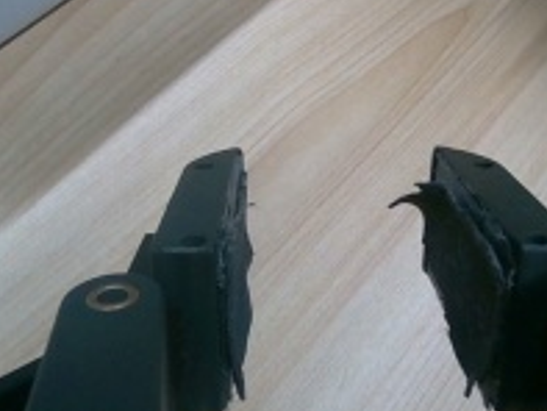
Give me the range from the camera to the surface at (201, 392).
Roughly 8 centimetres.
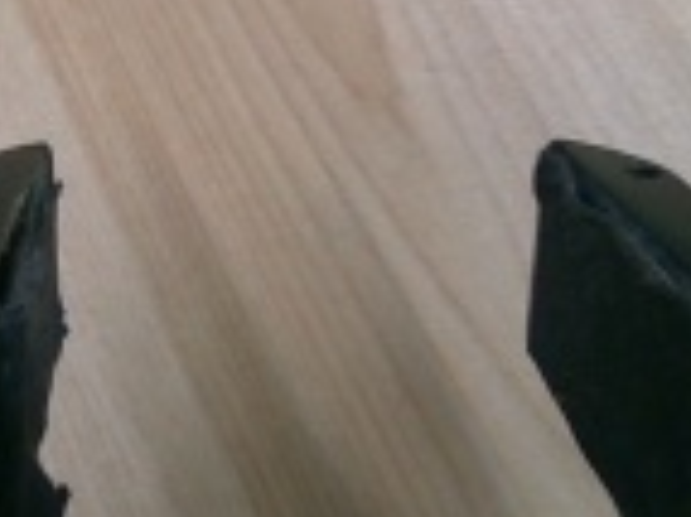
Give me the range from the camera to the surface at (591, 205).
Roughly 9 centimetres.
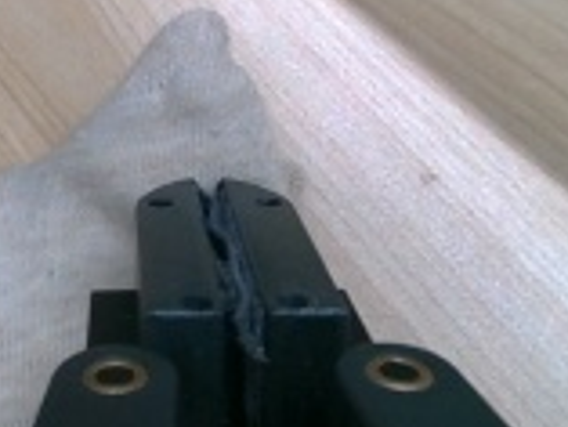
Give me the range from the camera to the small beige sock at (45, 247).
Roughly 10 centimetres.
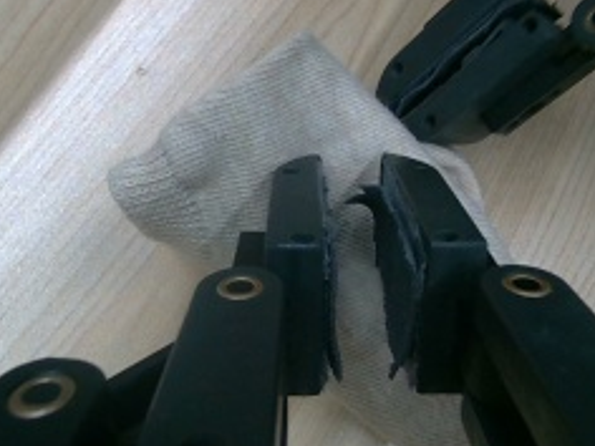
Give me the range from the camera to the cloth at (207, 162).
Roughly 10 centimetres.
